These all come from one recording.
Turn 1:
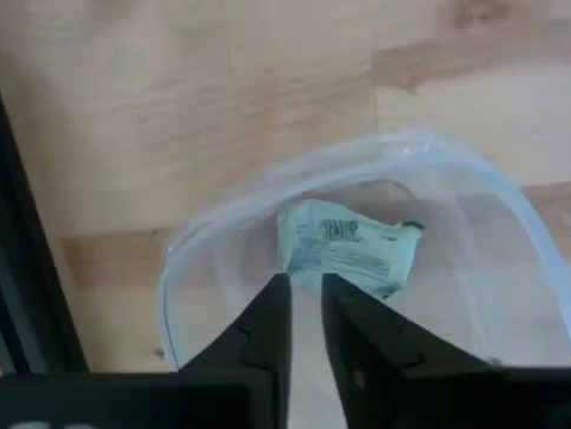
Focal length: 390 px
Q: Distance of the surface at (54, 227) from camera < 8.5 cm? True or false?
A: false
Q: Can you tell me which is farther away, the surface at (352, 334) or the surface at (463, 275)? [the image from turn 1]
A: surface at (463, 275)
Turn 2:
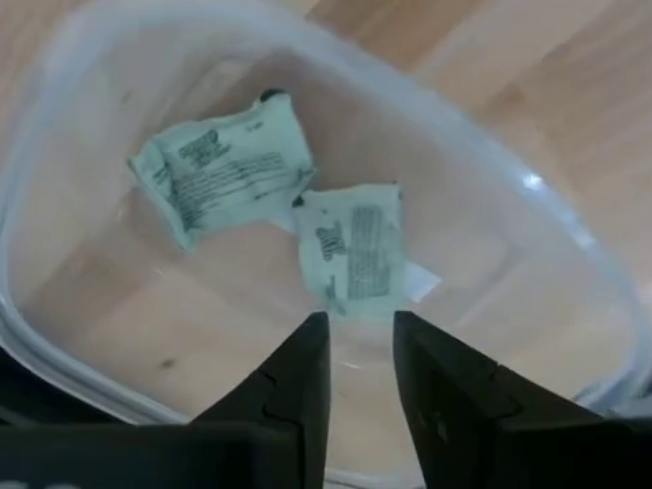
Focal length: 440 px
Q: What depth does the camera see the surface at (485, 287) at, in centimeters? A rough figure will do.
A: 14
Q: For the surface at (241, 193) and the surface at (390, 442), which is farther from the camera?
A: surface at (390, 442)
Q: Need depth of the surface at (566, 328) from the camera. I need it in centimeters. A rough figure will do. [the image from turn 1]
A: 13
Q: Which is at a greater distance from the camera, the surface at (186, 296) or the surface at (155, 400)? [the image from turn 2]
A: surface at (155, 400)
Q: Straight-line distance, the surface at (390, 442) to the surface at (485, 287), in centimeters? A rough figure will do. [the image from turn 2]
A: 8
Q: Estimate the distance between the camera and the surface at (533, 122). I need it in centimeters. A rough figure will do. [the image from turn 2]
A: 12
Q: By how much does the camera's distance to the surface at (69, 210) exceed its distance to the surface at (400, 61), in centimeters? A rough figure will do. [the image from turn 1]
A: 2
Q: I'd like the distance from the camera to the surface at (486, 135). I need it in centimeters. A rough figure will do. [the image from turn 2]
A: 12
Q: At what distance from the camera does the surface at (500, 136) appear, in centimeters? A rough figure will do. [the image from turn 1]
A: 12
